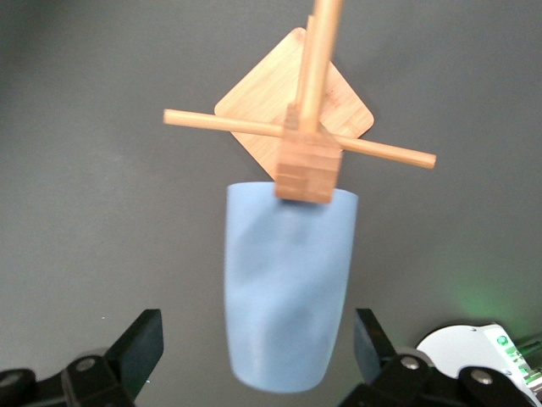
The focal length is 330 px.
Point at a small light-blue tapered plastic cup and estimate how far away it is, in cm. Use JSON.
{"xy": [289, 248], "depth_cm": 15.7}
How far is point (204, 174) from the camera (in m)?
0.49
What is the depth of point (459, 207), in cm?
48.2
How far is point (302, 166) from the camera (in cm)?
13.1
